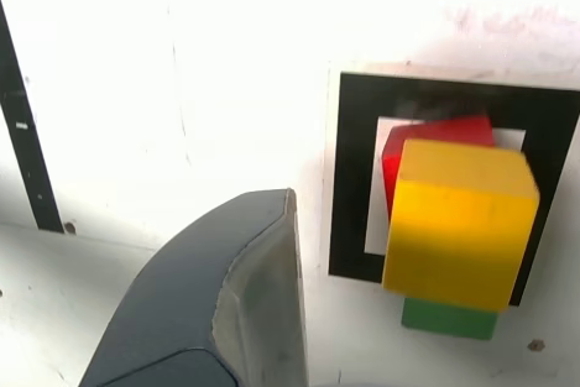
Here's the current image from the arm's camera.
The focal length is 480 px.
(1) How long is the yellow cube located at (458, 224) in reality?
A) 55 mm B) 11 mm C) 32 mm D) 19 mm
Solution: A)
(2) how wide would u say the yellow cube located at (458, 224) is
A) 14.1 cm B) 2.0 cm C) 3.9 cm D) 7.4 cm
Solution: C)
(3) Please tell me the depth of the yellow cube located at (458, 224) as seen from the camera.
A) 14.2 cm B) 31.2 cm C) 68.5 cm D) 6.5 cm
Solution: A)
